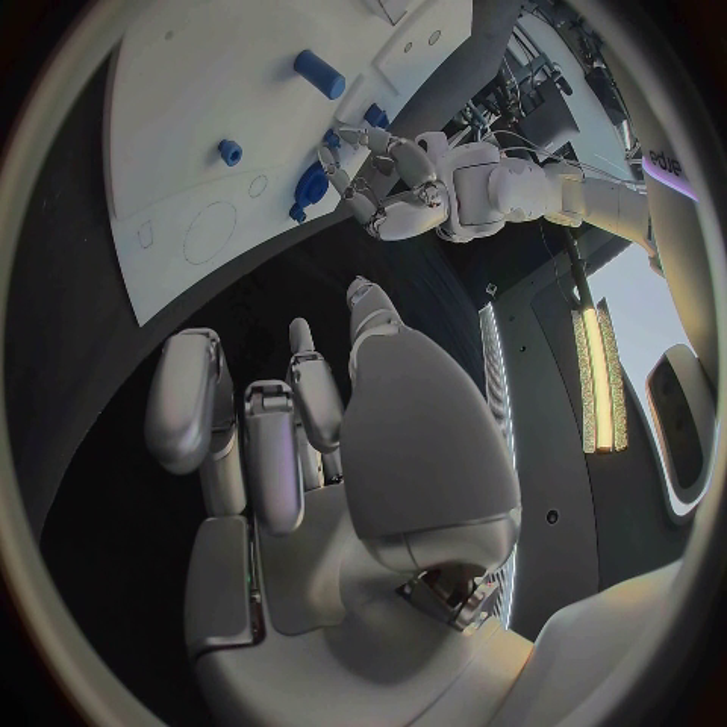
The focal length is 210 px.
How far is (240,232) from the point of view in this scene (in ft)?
0.66

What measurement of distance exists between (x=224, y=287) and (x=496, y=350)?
3.24 metres

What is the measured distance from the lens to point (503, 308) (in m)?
2.78

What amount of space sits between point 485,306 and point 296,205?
367.6cm

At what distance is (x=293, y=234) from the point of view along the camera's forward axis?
366mm

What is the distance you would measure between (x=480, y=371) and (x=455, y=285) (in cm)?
98.2

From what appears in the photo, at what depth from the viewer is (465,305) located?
2596mm

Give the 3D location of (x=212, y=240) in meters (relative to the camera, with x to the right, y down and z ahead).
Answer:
(-0.153, -0.104, 0.168)

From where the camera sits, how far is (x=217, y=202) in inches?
5.44

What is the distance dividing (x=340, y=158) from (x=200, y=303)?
27.0 centimetres

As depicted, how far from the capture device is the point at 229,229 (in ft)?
0.59

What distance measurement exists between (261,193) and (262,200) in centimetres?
1.2

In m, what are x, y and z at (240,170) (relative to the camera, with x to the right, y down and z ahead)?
(-0.106, -0.138, 0.133)

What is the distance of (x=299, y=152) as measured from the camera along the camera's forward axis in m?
0.18

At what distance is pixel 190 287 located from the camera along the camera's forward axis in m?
0.18

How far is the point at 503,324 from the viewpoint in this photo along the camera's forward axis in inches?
105.24

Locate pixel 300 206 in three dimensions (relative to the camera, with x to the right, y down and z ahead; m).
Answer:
(-0.081, -0.177, 0.250)
